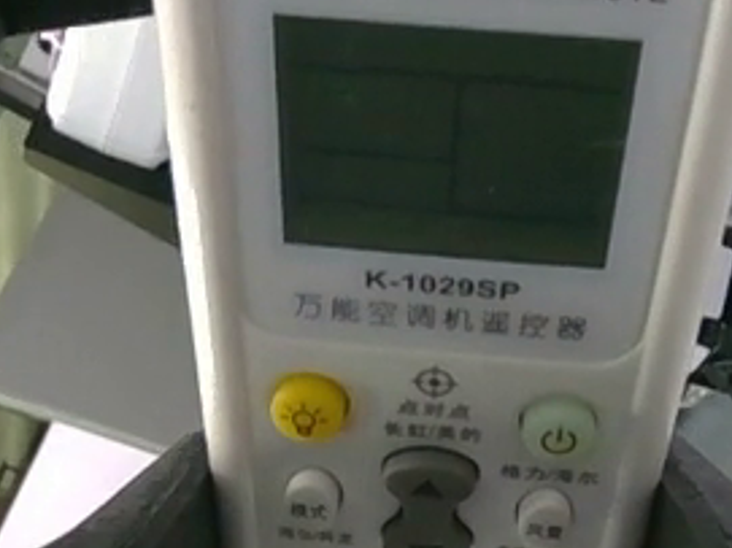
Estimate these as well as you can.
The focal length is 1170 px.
Input: When you look at this photo, can you tell me which of the two, the spot at column 106, row 306 or the spot at column 552, row 157, is positioned farther away from the camera that took it? Reply in plain English.
Output: My answer is the spot at column 106, row 306.
Input: Estimate the camera's range to the spot at column 71, row 368. In centimetres, please. Reply in plain English.
Output: 254.6 cm, roughly.
Input: Which would the camera see as farther away: the spot at column 598, row 519 or the spot at column 595, row 206? Reply in plain English.
Output: The more distant is the spot at column 598, row 519.
Input: what is distance of the spot at column 187, row 103 to the camera
In centimetres, please. Reply in plain English.
Output: The depth is 9.8 cm.
Input: Could you estimate how far the spot at column 727, row 136 is from the camera, in centimetres? Reply in plain English.
Output: It's roughly 9.5 cm from the lens.
Input: Taking depth into account, what's the distance between the spot at column 727, row 136 and the spot at column 187, row 103, in centimetres? Reply in plain English.
Output: My estimate is 4.5 cm.
